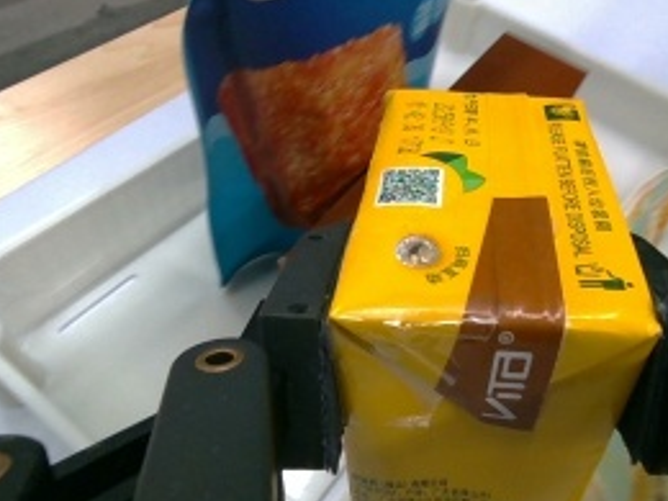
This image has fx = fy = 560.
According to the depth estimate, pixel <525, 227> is 8.1 cm from the camera.
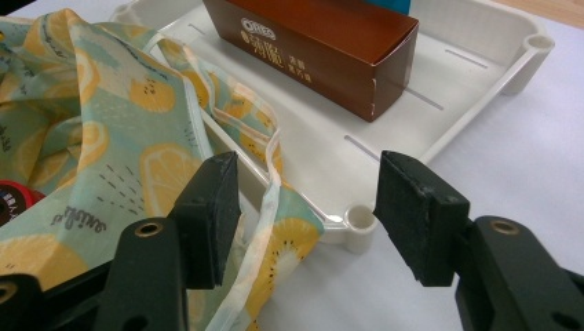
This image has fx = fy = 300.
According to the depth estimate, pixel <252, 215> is 19.3 cm from the camera.
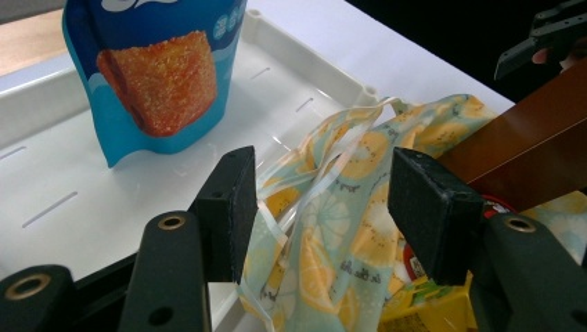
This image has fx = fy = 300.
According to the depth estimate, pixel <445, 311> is 14.7 cm from the camera.
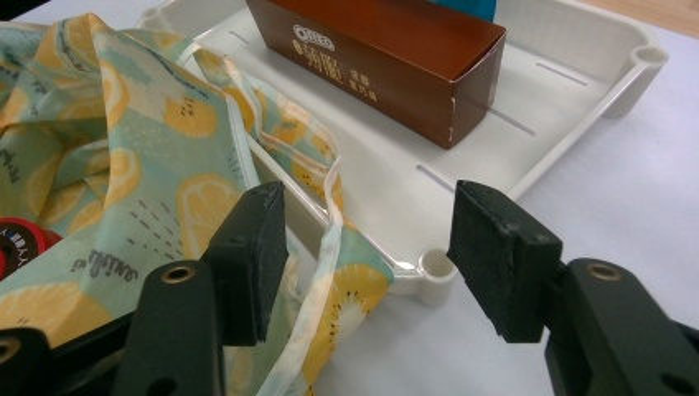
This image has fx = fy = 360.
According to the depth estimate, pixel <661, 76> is 22.2 cm from the camera.
